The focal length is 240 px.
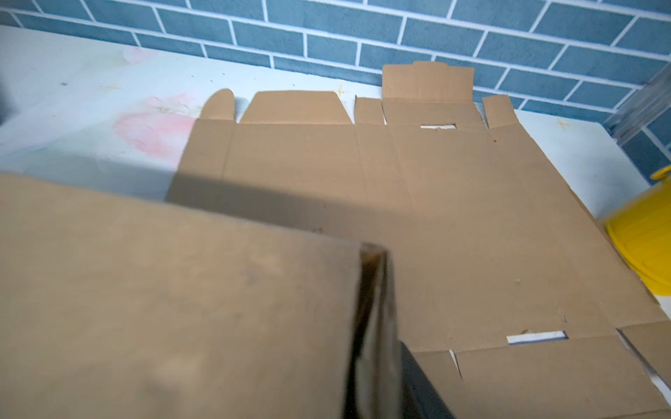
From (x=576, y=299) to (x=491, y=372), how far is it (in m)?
0.125

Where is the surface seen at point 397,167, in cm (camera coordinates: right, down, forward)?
(7.2, -6.2, 30.3)

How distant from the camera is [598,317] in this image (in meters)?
0.221

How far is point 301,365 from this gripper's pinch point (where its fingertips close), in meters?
0.047

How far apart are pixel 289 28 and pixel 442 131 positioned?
0.294 metres

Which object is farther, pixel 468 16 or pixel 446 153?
pixel 468 16

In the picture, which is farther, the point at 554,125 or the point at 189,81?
the point at 554,125

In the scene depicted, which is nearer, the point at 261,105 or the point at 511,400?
the point at 511,400

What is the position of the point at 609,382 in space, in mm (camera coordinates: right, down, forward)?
(219, 124, 191)

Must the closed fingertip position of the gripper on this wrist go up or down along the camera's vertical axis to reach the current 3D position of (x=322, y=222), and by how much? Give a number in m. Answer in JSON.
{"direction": "up", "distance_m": 0.046}

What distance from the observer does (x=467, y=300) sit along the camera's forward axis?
0.716 ft

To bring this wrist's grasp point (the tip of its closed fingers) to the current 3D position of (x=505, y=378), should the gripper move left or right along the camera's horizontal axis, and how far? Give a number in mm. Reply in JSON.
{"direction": "right", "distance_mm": 130}

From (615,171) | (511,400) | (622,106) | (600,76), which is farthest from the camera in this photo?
(622,106)

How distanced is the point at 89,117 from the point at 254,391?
0.394 m

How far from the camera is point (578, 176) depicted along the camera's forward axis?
1.090ft

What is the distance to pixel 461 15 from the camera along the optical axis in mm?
350

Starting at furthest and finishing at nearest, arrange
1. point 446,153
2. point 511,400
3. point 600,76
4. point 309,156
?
point 600,76 > point 446,153 > point 309,156 > point 511,400

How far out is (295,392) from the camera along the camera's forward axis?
0.391 feet

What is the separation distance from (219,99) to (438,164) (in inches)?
12.02

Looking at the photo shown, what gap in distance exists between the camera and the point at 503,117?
1.205ft

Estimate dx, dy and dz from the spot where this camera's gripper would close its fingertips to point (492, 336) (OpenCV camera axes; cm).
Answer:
(13.1, 4.4, 10.9)

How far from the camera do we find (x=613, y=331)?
21.6 cm

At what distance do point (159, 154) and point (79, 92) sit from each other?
7.14 inches

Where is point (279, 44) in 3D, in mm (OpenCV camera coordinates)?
(-107, -284, 411)

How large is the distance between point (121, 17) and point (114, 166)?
33.1cm

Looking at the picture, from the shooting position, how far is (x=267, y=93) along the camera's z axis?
1.093 ft

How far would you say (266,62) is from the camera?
0.438 m
